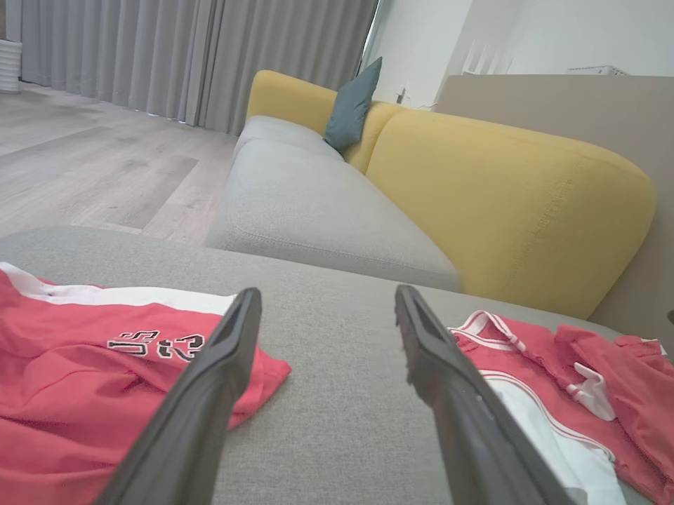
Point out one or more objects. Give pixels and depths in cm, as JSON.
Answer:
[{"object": "red shorts", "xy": [17, 379], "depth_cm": 19.5}]

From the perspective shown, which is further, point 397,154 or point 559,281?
point 397,154

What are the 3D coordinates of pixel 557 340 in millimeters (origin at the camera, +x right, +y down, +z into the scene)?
(256, 102, 395)

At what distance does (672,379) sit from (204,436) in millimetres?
536

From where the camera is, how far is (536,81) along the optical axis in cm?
121.3

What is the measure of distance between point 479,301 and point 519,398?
279mm

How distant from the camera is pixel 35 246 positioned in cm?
35.7

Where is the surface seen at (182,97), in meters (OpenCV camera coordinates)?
(-1.488, -1.498, 3.296)

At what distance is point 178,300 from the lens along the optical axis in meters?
0.30

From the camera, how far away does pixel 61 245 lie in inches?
14.63

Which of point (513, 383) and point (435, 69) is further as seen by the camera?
point (435, 69)

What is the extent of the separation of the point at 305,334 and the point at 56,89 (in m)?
4.10

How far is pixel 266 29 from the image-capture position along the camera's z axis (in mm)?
3220

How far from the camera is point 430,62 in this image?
2000mm

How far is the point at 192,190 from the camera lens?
1.72m

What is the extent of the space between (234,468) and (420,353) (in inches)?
7.25

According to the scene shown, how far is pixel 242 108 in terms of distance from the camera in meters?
3.45

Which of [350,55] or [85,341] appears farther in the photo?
[350,55]
